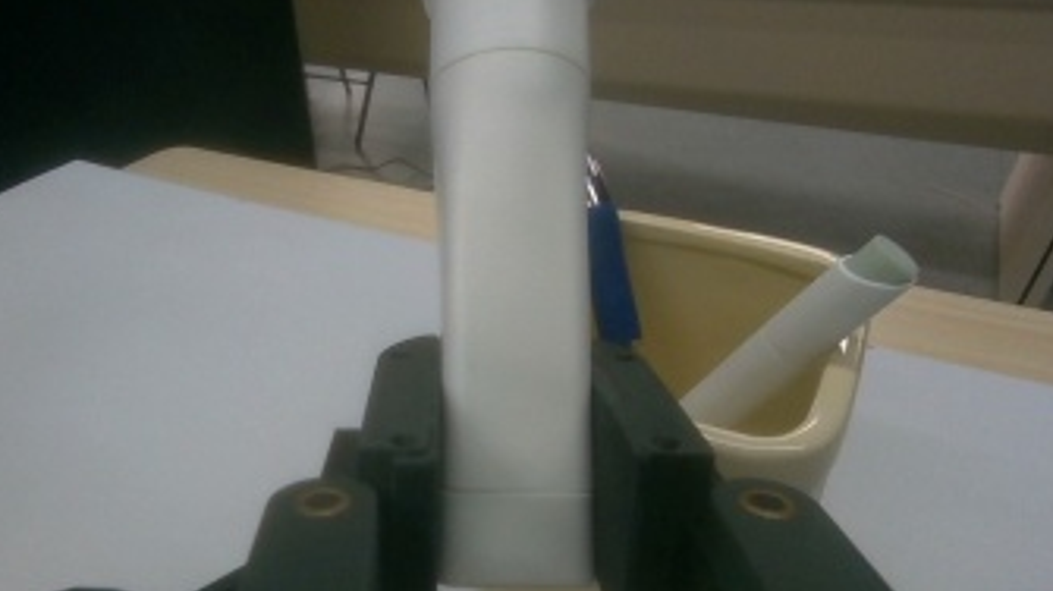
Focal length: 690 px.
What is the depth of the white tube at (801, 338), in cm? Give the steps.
Real span ≈ 1.2 cm
Edges: (780, 311), (817, 358)
Span in the image = √((817 − 780)² + (358 − 311)²) = 60 px
Distance from the camera = focal length × real span ÷ span in the image = 690 × 1.2 ÷ 60 = 13.8 cm
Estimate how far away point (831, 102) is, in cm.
133.0
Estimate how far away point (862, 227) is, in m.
1.69
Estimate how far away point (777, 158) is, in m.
2.03
